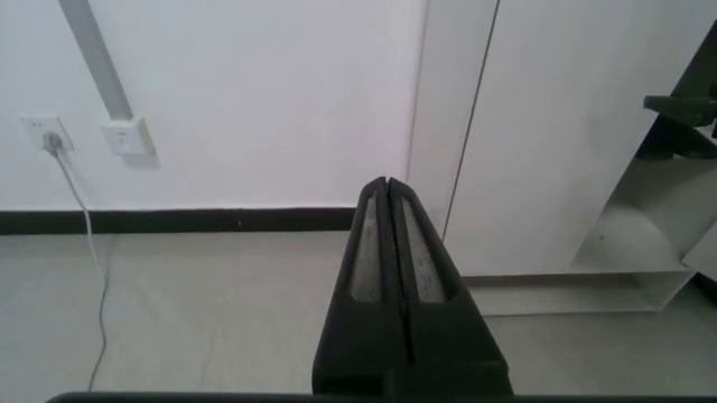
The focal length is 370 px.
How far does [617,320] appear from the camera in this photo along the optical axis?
621mm

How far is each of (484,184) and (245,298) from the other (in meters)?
0.43

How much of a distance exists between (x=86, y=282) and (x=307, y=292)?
386 mm

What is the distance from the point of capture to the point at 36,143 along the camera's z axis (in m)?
0.57

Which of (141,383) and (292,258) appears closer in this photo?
(141,383)

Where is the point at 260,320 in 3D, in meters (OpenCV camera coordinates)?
(-0.156, 0.186, 0.586)

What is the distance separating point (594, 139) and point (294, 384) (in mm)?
496

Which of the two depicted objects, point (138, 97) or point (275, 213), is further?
point (275, 213)

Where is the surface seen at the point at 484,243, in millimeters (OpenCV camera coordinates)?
(172, 50, 484)

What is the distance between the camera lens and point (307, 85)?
0.56 m

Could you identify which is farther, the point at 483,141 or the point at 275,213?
the point at 275,213

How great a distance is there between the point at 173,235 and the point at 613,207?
82.2 centimetres

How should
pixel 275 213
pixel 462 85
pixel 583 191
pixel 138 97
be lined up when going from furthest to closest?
pixel 275 213, pixel 138 97, pixel 583 191, pixel 462 85

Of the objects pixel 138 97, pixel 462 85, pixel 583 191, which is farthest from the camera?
pixel 138 97

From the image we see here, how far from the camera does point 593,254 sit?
0.57 m

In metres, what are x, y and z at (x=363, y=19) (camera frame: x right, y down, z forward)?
(0.010, -0.263, 0.506)

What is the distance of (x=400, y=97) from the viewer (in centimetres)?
57.6

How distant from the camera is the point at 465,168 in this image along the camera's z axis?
1.317 ft

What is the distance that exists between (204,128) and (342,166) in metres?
0.24

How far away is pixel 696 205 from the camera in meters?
0.53

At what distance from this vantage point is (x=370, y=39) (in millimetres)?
522

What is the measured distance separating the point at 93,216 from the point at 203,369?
36.9 centimetres

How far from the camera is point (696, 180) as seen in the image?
532 millimetres
